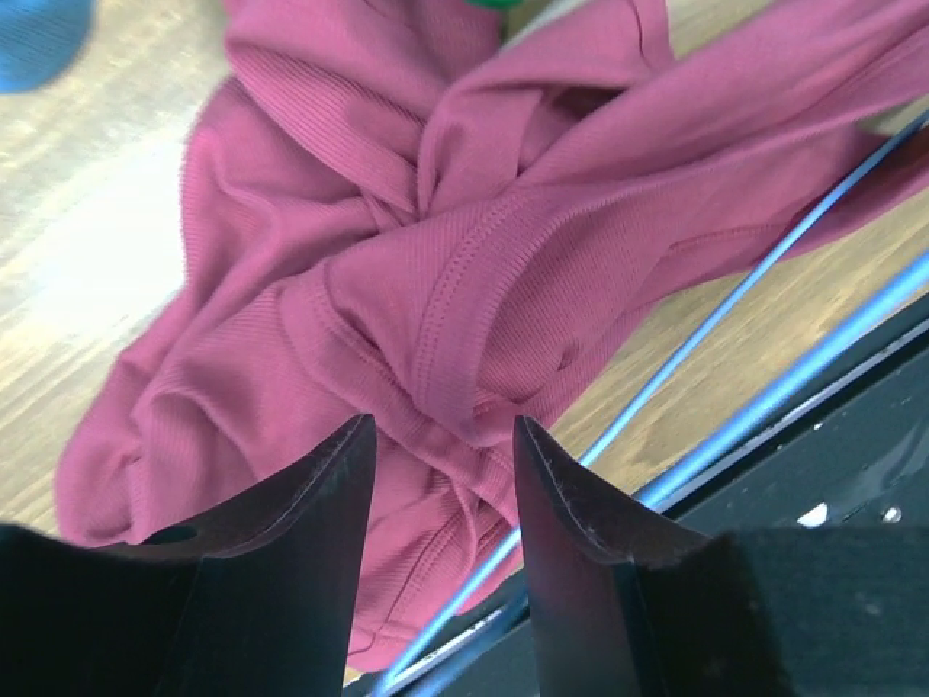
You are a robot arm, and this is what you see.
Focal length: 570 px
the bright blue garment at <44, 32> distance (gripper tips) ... 6.6 in.
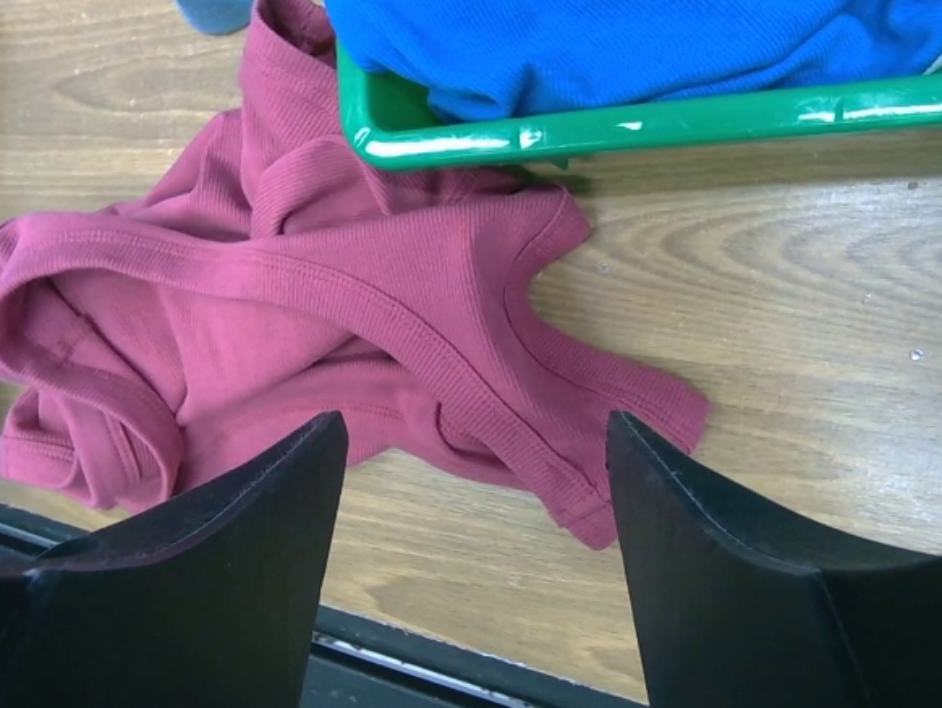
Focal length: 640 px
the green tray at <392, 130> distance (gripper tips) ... 4.4 in.
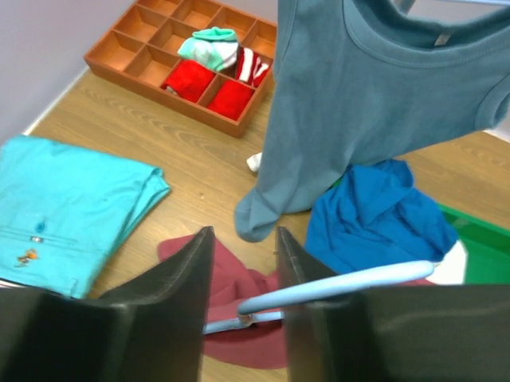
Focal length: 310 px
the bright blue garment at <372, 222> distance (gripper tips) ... 16.0 in.
